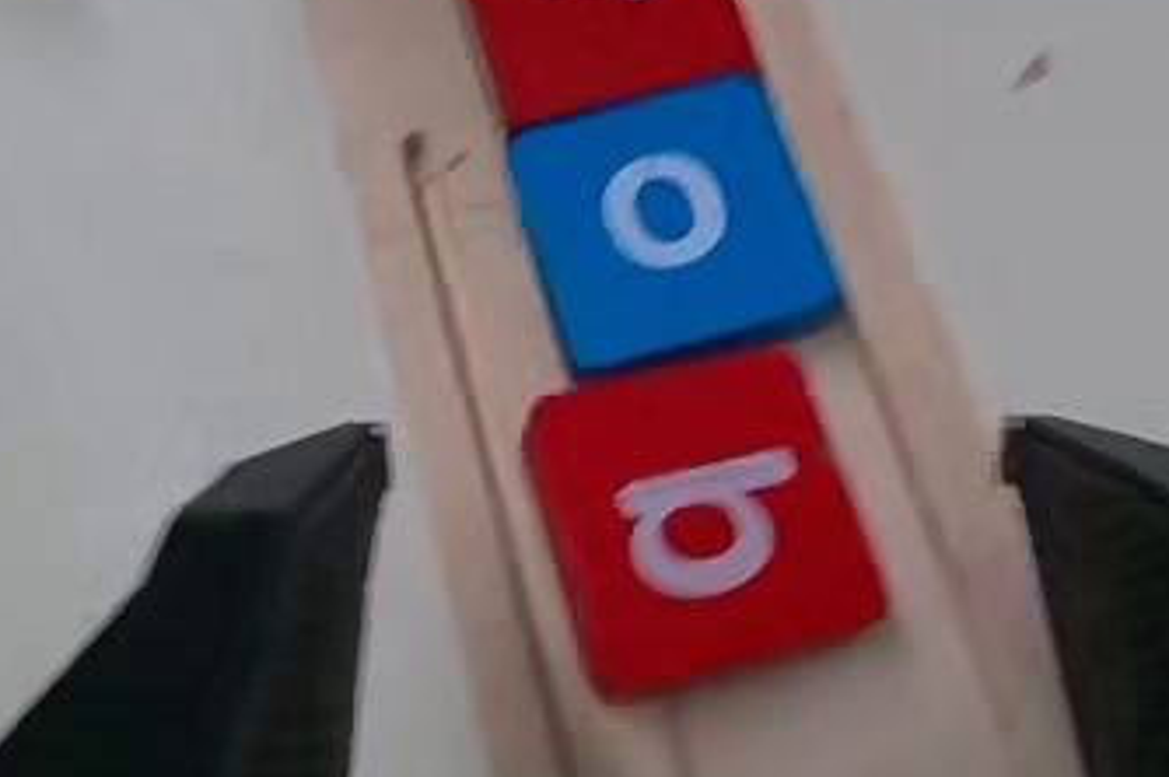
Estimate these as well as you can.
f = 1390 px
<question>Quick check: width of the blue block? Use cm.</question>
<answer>3.3</answer>
